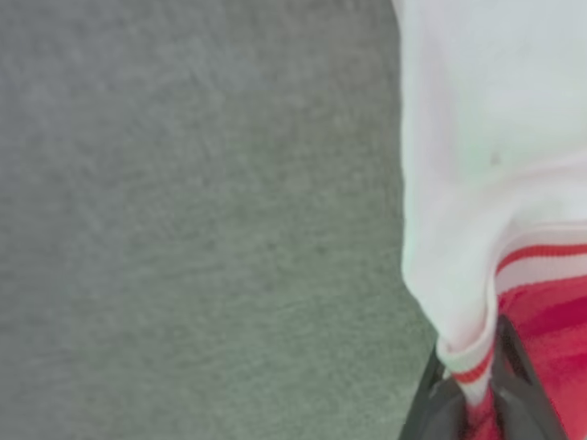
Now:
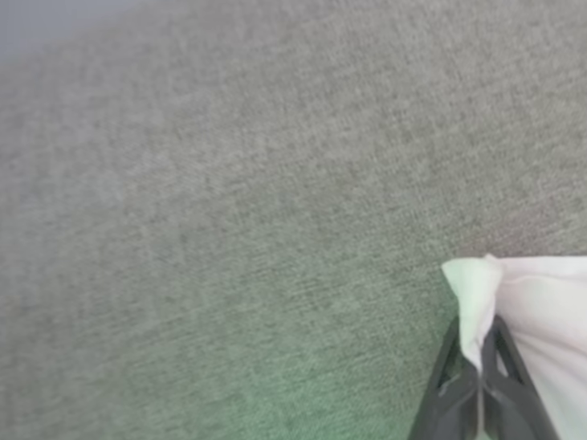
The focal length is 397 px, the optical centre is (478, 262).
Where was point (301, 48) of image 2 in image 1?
out of view
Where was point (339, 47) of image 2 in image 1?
out of view
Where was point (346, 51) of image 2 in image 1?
out of view
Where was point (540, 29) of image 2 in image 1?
out of view
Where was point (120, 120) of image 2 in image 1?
out of view
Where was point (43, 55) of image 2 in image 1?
out of view
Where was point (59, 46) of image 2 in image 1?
out of view
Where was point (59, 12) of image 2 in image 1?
out of view
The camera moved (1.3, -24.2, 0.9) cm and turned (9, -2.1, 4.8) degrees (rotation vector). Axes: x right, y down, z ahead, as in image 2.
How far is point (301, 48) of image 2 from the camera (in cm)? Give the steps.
Match in image 1: out of view, so can't triangulate
Depth by eye: about 11.0 cm
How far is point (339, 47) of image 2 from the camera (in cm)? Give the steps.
Match in image 1: out of view, so can't triangulate
Depth by eye: about 11.1 cm
